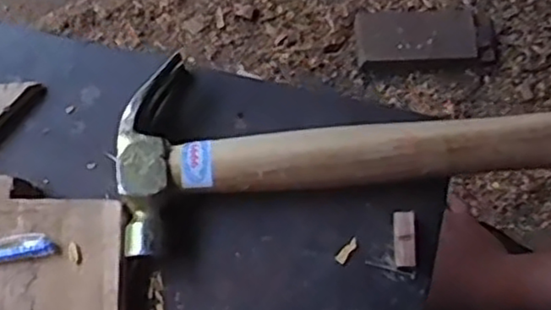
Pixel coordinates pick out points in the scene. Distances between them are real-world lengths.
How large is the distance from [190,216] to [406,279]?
0.450ft

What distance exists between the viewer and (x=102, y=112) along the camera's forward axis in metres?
0.447

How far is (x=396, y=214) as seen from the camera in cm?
40.2

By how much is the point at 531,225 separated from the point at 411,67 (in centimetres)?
35.2

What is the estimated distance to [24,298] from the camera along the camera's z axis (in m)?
0.399

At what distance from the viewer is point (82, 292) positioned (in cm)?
39.6

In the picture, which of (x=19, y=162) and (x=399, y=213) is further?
(x=19, y=162)

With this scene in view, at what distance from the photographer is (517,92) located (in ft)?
4.019

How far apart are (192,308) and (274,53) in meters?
0.889

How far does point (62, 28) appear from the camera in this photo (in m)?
1.295

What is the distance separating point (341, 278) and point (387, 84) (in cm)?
86.9

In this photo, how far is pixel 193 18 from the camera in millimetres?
1280

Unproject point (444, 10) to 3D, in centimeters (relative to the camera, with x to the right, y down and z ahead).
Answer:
(31.6, -27.1, 125.4)

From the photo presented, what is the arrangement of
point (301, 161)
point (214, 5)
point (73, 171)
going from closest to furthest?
point (301, 161) → point (73, 171) → point (214, 5)

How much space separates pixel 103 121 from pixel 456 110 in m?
0.878

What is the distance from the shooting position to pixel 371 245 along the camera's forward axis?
409mm

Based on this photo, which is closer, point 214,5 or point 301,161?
point 301,161

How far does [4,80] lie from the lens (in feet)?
1.493

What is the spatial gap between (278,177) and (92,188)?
4.87 inches

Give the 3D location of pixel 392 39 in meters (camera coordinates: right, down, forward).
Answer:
(0.214, -0.212, 1.229)

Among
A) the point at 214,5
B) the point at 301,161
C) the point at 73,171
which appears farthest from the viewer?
the point at 214,5

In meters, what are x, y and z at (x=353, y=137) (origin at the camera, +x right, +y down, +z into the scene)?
(0.046, -0.011, 0.398)
